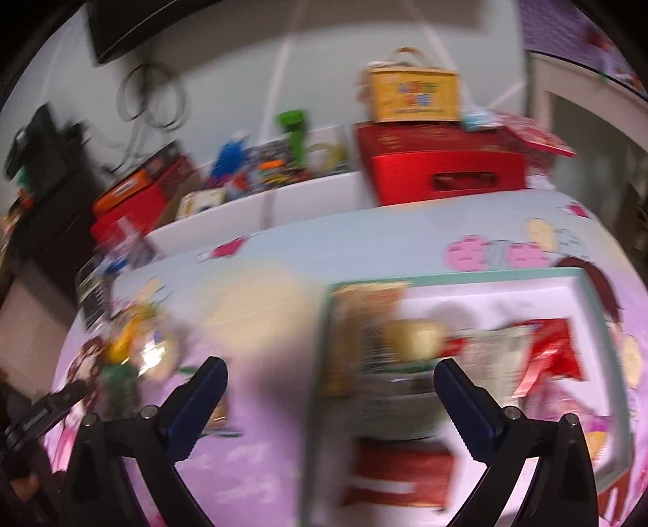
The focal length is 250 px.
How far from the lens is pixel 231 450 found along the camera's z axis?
17.2cm

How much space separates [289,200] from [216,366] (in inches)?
12.66

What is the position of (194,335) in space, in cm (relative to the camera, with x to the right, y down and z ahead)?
(-15.7, 5.8, 25.9)

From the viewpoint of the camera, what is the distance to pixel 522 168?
0.34 m

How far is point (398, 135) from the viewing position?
419 millimetres

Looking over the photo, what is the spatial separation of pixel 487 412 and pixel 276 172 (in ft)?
1.87

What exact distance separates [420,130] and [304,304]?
1.464 feet

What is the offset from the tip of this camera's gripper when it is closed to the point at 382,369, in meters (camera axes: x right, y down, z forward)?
(0.037, 0.022, 0.036)

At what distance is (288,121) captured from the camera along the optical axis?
0.48 m

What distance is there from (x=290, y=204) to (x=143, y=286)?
29.0cm

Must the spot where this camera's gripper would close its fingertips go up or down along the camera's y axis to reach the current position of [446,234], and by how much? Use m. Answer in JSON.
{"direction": "up", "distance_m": 0.102}

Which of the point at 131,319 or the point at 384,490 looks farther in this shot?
the point at 131,319

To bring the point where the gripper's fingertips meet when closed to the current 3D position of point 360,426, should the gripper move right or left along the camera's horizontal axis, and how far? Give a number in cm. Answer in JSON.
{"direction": "right", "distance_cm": 2.1}

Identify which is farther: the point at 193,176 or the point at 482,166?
the point at 193,176

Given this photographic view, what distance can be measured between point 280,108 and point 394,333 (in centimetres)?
59.9

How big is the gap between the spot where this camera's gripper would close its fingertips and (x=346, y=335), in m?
0.07

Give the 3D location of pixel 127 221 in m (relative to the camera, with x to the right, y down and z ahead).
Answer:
(-0.508, -0.163, 0.465)

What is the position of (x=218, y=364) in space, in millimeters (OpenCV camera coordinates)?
(-46, 32, 93)

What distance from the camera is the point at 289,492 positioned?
0.14 m

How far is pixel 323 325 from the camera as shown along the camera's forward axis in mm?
240

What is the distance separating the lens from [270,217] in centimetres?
38.4

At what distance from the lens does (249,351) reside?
23.5 centimetres

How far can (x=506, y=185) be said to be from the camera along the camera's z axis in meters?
0.37

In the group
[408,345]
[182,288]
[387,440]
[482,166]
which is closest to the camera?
[387,440]

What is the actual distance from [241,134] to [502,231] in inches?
21.99

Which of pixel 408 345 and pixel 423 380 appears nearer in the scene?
pixel 423 380

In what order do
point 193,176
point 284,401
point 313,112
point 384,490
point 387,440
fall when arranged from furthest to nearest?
point 193,176 → point 313,112 → point 284,401 → point 387,440 → point 384,490
